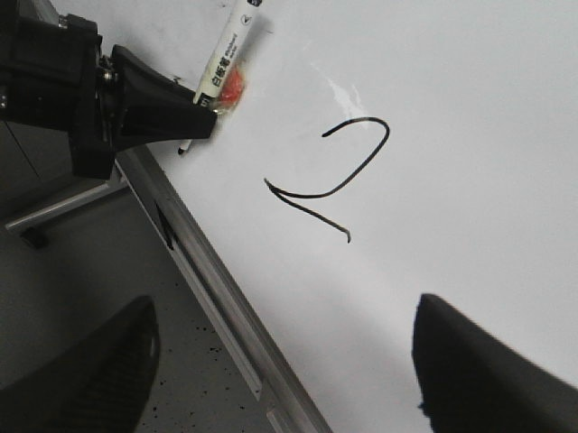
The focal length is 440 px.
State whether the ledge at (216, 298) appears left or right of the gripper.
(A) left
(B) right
(A) left
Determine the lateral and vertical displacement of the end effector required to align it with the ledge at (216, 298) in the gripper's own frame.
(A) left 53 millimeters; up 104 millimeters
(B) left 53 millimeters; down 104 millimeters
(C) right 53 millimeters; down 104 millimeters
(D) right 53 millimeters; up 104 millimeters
(B) left 53 millimeters; down 104 millimeters
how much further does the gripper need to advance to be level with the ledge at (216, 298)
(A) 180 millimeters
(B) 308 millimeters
(A) 180 millimeters
